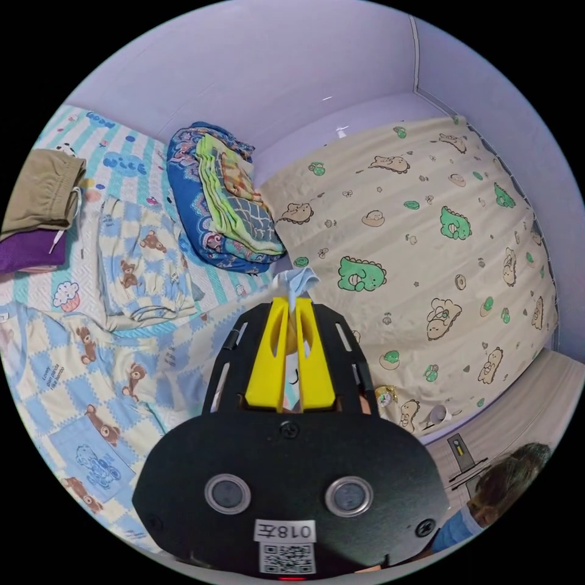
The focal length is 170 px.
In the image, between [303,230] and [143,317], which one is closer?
[143,317]

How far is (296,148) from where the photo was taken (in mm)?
1131

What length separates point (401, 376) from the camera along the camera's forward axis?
0.91 m

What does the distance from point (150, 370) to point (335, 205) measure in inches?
47.92

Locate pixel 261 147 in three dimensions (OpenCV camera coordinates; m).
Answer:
(-0.309, -1.394, 1.207)

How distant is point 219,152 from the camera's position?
0.83 meters

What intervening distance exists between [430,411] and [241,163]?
2.32 m

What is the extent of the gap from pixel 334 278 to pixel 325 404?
1000 mm

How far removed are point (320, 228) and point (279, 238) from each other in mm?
295

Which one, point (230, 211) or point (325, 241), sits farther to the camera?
point (325, 241)

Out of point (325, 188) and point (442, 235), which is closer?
point (442, 235)

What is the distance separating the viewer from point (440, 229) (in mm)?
782

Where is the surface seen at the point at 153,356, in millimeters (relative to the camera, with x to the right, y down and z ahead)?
(-401, 167, 372)

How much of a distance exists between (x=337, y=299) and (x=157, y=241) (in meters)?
0.95

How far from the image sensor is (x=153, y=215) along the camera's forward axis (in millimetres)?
461

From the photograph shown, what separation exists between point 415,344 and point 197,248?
1.32m

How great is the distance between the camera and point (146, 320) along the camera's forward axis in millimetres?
391

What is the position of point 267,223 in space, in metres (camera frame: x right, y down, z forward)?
(-0.176, -0.480, 1.041)

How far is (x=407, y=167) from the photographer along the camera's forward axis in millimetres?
806

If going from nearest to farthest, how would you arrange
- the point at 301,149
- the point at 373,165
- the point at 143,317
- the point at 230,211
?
the point at 143,317
the point at 230,211
the point at 373,165
the point at 301,149

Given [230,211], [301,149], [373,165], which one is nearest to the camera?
[230,211]

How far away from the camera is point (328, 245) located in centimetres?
101.3

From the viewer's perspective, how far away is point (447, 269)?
788 millimetres
